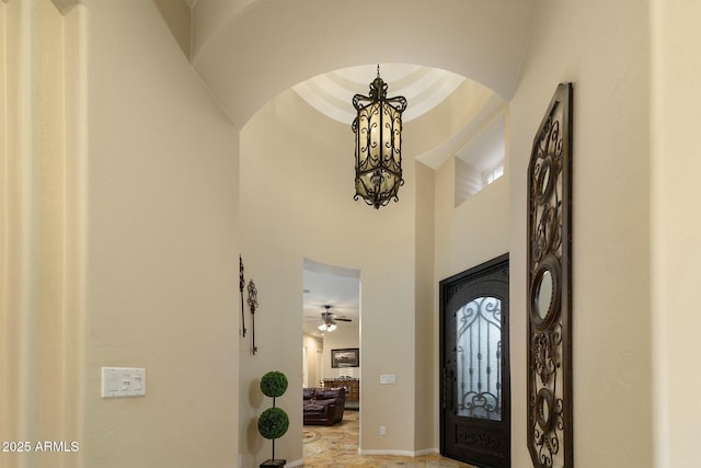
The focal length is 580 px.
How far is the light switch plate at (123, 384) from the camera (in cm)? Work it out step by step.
Edge pixels: (100, 382), (145, 382)
Physical span: about 14.6 cm
Span in pixels = 145 - 100 = 45 px
Depth = focal length * physical span / span in pixels = 580 * 14.6 / 45 = 188.2 cm
